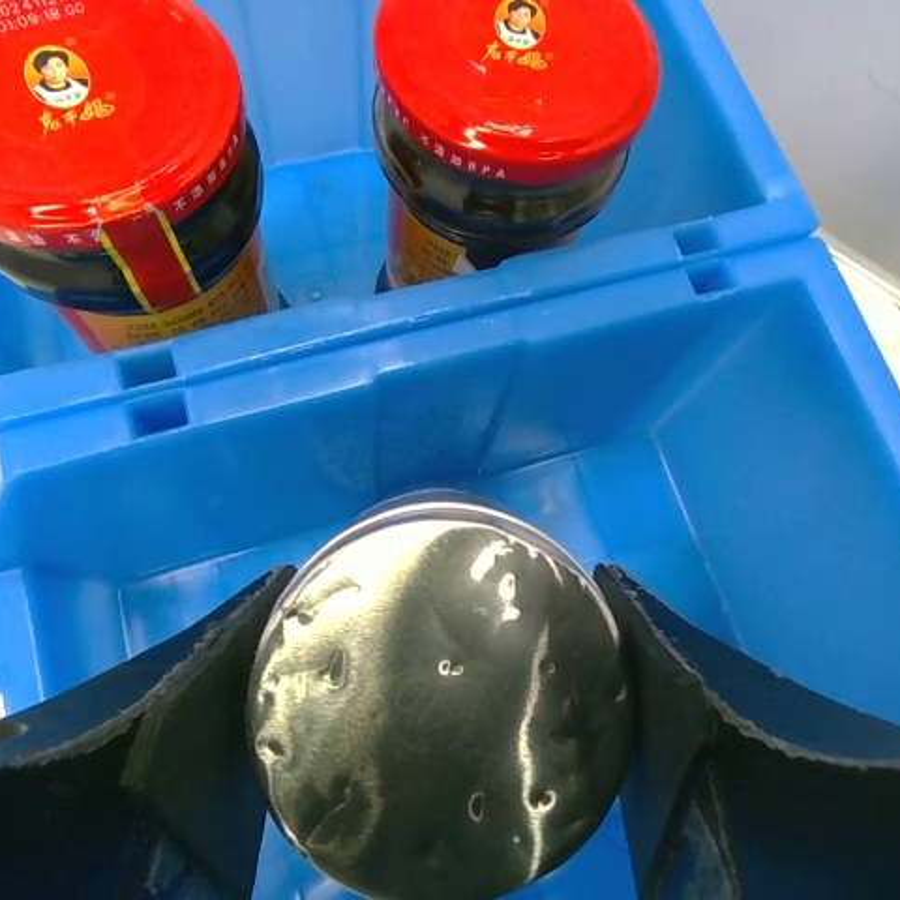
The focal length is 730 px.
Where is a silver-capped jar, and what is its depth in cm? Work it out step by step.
Location: (443, 704)
Opposite edges: (300, 849), (581, 568)
Apparent size = √((581 − 300)² + (849 − 568)²) = 397 px
Real size ≈ 5.5 cm
Distance = focal length × real size ÷ apparent size = 730 × 5.5 ÷ 397 = 10.1 cm
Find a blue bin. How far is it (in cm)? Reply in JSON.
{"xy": [709, 188], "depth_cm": 21.5}
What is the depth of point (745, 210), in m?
0.191
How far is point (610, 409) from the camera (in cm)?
24.6
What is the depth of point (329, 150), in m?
0.303
